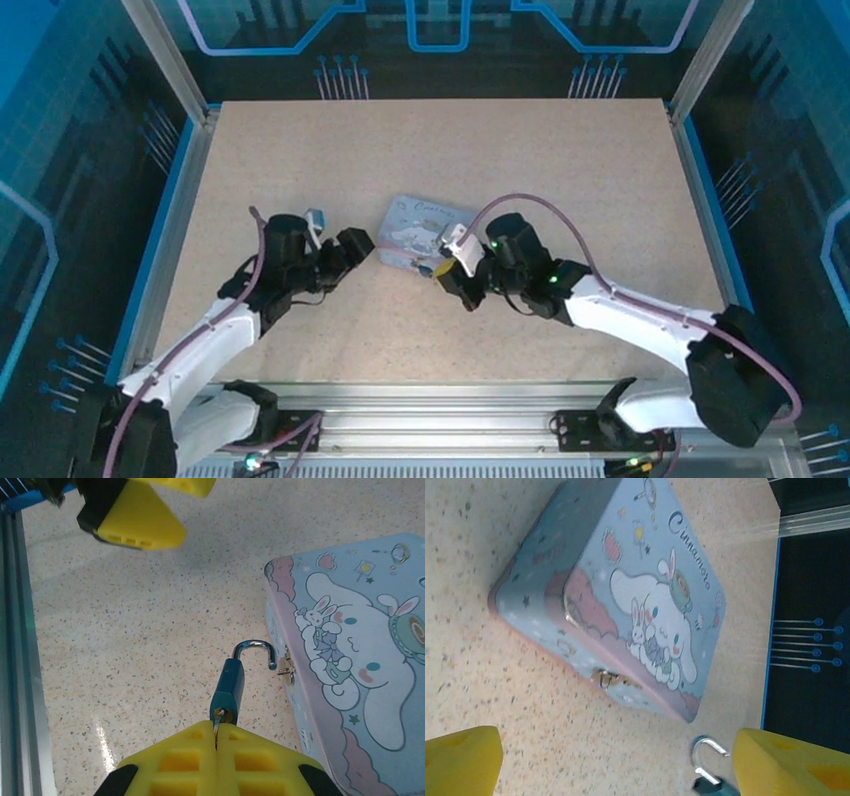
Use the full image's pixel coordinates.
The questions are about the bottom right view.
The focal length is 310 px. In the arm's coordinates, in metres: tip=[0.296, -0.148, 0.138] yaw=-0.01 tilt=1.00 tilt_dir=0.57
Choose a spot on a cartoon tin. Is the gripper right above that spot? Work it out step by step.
Cartoon tin: pixel (628, 597)
Spot straight below the gripper: (436, 689)
Error right in the picture: about 0.074 m
Error up in the picture: about 0.053 m
Picture right, in the arm's axes = (cos(yaw), sin(yaw)) = (cos(-0.01), sin(-0.01)) = (1.000, -0.010)
Picture up, in the arm's axes = (-sin(yaw), cos(yaw)) = (0.010, 1.000)
Move = error right * picture right + error up * picture up = 0.074 * (1.000, -0.010) + 0.053 * (0.010, 1.000) = (0.075, 0.052) m
Target = tip + move = (0.296, -0.148) + (0.075, 0.052) = (0.371, -0.096) m
Distance to move = sqrt(0.075^2 + 0.052^2) = 0.091 m
Lined up (within 0.02 m)? 0.091 >= 0.02, so no
